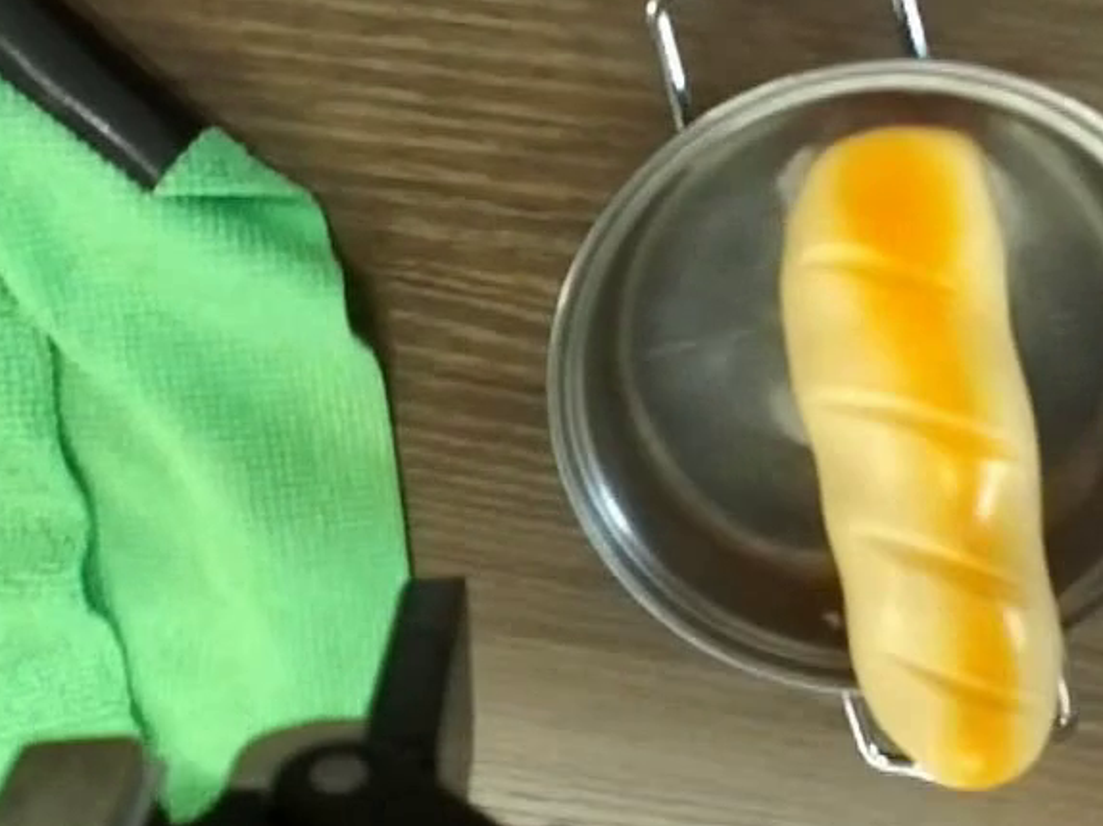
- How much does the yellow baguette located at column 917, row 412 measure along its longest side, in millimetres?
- Roughly 100mm.
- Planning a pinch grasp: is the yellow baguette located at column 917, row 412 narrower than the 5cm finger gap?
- yes
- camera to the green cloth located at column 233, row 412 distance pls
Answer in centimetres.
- Estimated at 25cm.
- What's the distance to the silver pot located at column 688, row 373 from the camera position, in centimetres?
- Depth: 24cm.
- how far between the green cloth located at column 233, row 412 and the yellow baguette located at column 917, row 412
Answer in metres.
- My estimate is 0.12m.
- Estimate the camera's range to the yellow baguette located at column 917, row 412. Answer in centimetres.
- Estimated at 20cm.
